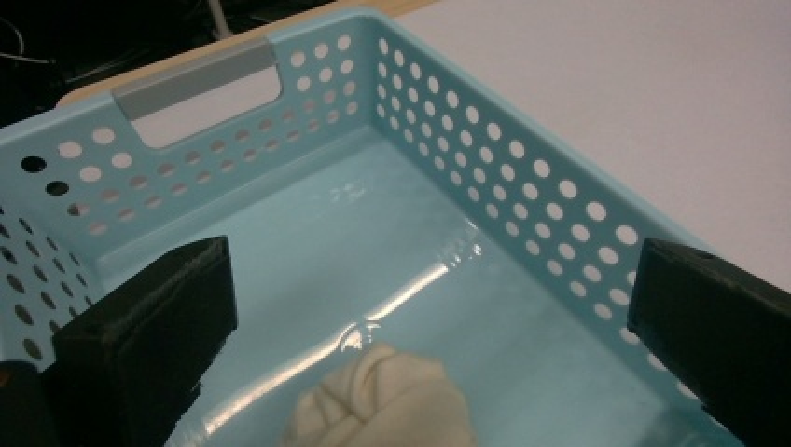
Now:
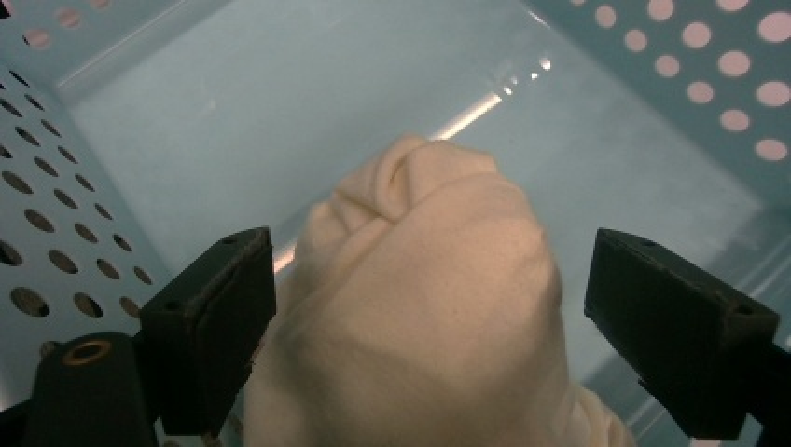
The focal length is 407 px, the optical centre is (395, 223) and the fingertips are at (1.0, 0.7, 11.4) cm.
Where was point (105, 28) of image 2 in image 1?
[151, 220]
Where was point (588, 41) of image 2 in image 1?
[504, 241]
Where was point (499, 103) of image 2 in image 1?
[446, 272]
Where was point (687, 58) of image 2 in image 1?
[565, 265]
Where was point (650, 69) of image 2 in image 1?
[545, 269]
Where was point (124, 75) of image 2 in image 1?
[155, 255]
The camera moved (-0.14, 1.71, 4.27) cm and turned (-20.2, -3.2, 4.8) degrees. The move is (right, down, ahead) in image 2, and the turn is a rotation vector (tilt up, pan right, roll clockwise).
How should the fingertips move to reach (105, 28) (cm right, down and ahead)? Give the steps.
In image 1: (151, 220)
Lens distortion: small
Corrected for the turn = (151, 220) rotated by (20.2, 3.2, -4.8) degrees = (163, 93)
Parallax in y = 93 - 28 = 65 px
Pixels from centre = 93 - 223 = -130 px
Depth = (focal length * move down - pixels from centre * move ahead) / parallax = (407 * 1.71 - (-130) * 4.27) / 65 = (695.97 - (-555.1)) / 65 = 1251.07 / 65 = 19.2 cm
Right of the camera ≈ -13.9 cm
Down from the camera ≈ -9.3 cm
Offset = (right, down, depth) - fingertips = (-13.9, -9.3, 19.2) - (1.0, 0.7, 11.4) = (-14.9, -10.0, 7.8) cm
If I closed now, would that point be between the fingertips? no
